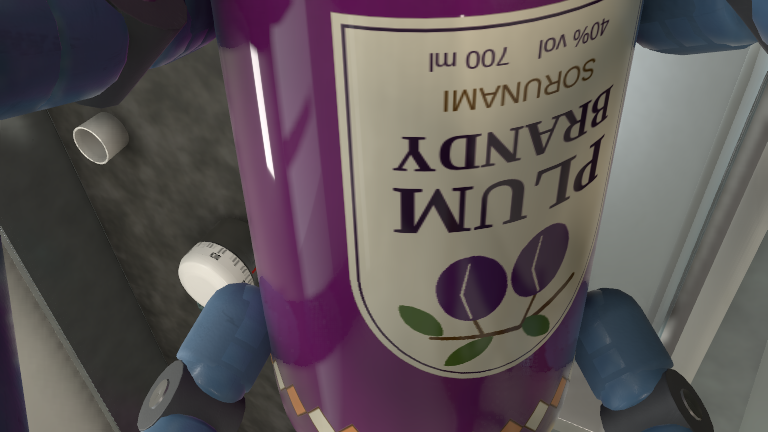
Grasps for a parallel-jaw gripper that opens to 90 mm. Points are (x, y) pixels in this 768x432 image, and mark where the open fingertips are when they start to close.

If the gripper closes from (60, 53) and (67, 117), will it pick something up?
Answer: No

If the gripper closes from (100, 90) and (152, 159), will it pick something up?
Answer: No

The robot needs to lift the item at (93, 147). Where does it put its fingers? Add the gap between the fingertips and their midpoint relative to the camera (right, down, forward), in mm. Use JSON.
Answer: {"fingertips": [[84, 104], [131, 159]], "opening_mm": 58, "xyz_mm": [-232, -70, 609]}

